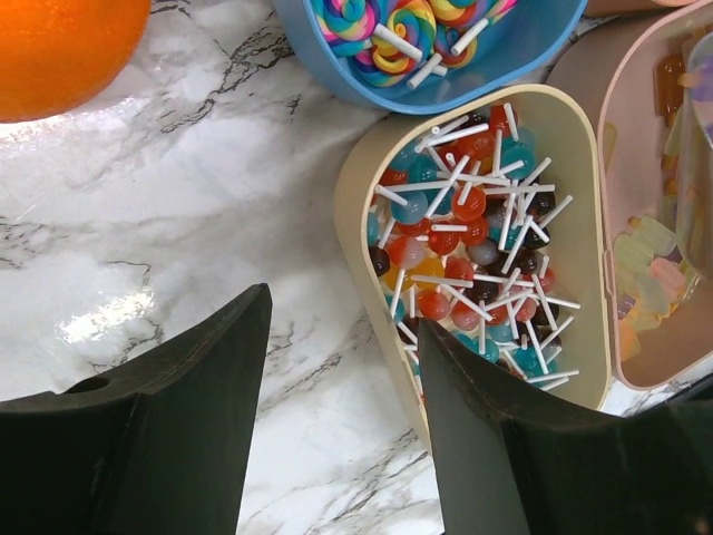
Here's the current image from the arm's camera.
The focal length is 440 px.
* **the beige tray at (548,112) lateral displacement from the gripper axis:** 79 millimeters to the right.
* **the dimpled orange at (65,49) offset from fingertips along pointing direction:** 13 millimeters.
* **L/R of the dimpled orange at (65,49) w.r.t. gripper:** Left.
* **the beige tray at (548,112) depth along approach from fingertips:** 73 millimeters.
